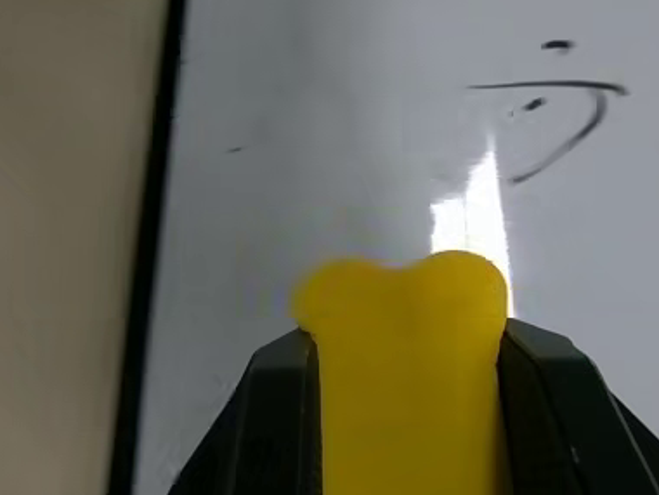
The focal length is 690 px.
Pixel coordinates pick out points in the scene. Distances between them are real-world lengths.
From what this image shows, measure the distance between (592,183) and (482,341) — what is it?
60 millimetres

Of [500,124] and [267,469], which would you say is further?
[500,124]

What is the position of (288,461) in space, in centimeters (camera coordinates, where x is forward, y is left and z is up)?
(6.8, 0.4, -2.2)

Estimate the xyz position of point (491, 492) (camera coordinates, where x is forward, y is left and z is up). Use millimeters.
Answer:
(80, -19, -29)

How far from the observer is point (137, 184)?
5.49 inches

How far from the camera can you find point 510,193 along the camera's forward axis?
13.4 cm

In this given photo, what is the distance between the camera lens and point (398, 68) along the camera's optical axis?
0.482ft

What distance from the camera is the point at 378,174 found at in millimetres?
138

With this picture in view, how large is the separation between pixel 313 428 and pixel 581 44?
0.361ft

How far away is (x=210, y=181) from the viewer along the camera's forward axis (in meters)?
0.140

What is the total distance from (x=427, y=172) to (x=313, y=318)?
55mm

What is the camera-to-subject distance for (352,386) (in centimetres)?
8.8

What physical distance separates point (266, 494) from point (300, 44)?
0.110 meters

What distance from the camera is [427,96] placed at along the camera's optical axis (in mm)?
144

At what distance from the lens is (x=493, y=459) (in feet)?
0.269

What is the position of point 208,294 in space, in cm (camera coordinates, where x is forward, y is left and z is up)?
(13.0, 2.3, -0.9)

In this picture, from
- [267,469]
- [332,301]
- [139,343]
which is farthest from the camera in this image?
[139,343]

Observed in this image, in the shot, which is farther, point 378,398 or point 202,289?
point 202,289

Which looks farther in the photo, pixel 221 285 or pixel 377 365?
pixel 221 285

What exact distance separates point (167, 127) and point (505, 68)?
0.072m

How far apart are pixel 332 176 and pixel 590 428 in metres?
0.081

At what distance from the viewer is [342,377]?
0.290 feet

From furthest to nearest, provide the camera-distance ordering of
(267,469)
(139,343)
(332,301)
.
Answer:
(139,343), (332,301), (267,469)
